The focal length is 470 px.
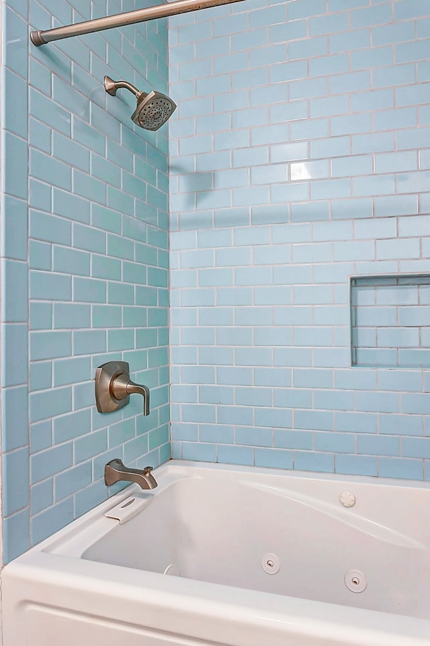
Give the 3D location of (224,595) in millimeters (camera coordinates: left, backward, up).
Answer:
(-21, -1004, -583)

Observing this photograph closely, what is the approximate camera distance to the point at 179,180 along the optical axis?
2012mm

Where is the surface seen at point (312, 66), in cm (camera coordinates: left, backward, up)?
(-38, -182, 100)

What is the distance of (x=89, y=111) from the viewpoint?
1470mm

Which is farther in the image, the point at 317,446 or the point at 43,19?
the point at 317,446

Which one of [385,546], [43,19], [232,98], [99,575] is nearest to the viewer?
[99,575]

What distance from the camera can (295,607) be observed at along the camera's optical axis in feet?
3.13

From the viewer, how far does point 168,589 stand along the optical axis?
40.5 inches

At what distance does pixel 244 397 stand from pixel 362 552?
693 mm

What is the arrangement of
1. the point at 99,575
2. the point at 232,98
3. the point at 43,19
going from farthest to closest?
the point at 232,98
the point at 43,19
the point at 99,575

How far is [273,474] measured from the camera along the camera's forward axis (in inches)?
71.2

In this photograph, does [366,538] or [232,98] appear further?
[232,98]

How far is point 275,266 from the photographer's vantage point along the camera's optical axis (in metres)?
1.87

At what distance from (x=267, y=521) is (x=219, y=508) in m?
0.19

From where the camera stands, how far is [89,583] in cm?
106

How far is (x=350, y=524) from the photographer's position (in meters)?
1.66

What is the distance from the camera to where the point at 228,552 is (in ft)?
5.74

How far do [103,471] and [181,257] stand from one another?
93cm

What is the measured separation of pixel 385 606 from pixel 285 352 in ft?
3.02

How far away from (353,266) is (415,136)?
51cm

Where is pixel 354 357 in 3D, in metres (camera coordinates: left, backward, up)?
(-0.55, -1.87, -0.14)

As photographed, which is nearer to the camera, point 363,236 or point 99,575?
point 99,575

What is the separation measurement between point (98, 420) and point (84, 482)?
0.62ft
